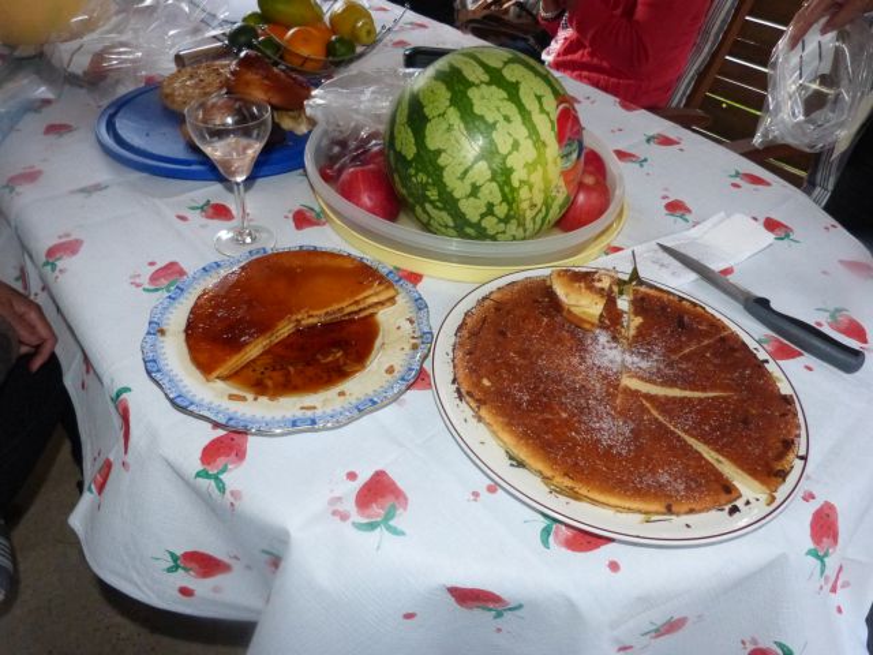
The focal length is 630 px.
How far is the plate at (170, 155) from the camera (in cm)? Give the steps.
Endpoints: (107, 106), (301, 169)
True span ≈ 27.8 cm
Apparent span = √((301 − 107)² + (169 − 106)²) = 204 px
Depth = focal length × true span / apparent span = 630 × 27.8 / 204 = 85.9 cm
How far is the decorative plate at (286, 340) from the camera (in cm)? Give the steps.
Endpoints: (144, 366), (429, 318)
True span ≈ 25.1 cm
Apparent span = √((429 − 144)² + (366 − 318)²) = 289 px
Depth = focal length × true span / apparent span = 630 × 25.1 / 289 = 54.7 cm
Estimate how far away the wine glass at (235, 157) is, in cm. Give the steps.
Endpoints: (220, 92), (259, 248)
True span ≈ 15.7 cm
Apparent span = √((259 − 220)² + (248 − 92)²) = 161 px
Depth = focal length × true span / apparent span = 630 × 15.7 / 161 = 61.4 cm
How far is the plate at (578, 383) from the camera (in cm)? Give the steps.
Endpoints: (432, 383), (808, 438)
True span ≈ 31.6 cm
Apparent span = √((808 − 432)² + (438 − 383)²) = 380 px
Depth = focal length × true span / apparent span = 630 × 31.6 / 380 = 52.4 cm
